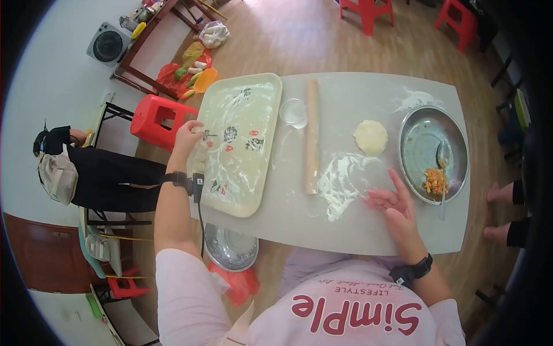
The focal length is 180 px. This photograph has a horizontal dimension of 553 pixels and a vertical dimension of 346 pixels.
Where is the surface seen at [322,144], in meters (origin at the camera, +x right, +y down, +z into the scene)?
(0.124, -0.051, 0.381)

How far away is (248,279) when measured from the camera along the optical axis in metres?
0.855

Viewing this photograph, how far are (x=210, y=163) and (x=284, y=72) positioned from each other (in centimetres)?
87.3

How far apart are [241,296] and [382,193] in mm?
926

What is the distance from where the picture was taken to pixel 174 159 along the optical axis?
1.222 feet

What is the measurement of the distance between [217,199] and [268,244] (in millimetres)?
538

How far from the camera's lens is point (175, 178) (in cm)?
35.2

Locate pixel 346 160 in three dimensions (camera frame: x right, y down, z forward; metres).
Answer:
(0.171, -0.015, 0.356)

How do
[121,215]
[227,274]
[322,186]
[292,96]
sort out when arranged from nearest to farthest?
1. [322,186]
2. [292,96]
3. [227,274]
4. [121,215]

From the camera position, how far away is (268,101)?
1.495ft

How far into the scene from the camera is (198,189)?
15.78 inches

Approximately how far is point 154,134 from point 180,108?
256 mm

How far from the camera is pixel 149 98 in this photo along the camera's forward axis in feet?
2.920

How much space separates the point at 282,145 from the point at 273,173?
0.071m

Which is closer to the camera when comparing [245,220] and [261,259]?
[245,220]

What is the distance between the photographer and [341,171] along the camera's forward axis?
35.8 cm

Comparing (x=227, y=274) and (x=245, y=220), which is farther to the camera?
(x=227, y=274)

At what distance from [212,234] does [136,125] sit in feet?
2.823

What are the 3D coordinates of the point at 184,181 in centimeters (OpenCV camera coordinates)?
(-19.0, 3.2, 37.3)

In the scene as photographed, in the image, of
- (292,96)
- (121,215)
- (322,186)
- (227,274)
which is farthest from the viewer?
(121,215)

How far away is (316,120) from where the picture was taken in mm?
375

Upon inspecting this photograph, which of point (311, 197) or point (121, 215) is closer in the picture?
point (311, 197)

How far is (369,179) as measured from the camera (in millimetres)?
329
